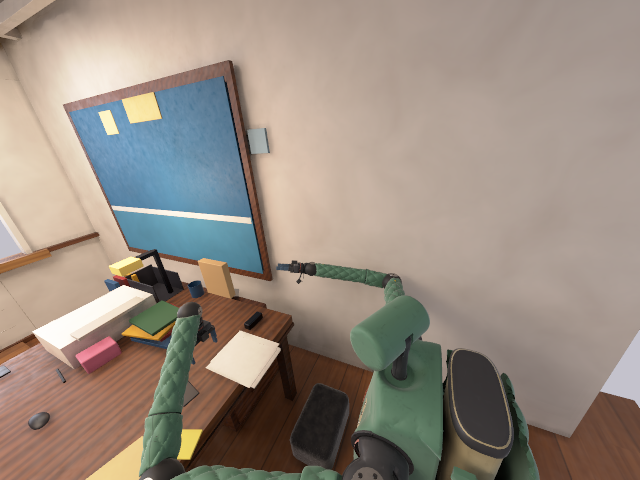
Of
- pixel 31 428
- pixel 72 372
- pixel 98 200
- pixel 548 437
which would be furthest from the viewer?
pixel 98 200

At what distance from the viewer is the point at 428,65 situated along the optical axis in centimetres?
104.8

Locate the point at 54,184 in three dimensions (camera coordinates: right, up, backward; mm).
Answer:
(-3088, 646, -2719)

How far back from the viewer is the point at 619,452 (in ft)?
4.648

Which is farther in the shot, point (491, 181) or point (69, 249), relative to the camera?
point (69, 249)

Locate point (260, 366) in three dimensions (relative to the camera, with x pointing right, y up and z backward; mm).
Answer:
(-315, -669, -1237)

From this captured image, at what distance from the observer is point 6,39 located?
2.229 m

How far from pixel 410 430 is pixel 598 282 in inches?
50.67

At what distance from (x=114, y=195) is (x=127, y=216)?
9.37 inches

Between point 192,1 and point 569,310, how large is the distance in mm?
2691

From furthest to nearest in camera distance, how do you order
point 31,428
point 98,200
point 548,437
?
point 98,200 > point 548,437 > point 31,428

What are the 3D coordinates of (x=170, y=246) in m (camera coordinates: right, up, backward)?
(-1.529, -0.066, -2.391)

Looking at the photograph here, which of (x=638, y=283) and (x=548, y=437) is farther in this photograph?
(x=548, y=437)

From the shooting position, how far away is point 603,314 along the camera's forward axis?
3.790 feet

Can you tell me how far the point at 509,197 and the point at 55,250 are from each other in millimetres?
4399

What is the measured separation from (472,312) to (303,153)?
1427 mm

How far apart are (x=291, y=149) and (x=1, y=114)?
319.7 centimetres

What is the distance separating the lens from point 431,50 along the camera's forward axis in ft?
3.359

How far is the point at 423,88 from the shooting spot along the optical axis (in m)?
1.088

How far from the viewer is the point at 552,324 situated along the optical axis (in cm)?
126.9

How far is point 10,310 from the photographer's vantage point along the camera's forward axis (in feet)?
8.278

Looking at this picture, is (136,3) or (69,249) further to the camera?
(69,249)

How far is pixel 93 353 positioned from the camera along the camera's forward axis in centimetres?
130.1
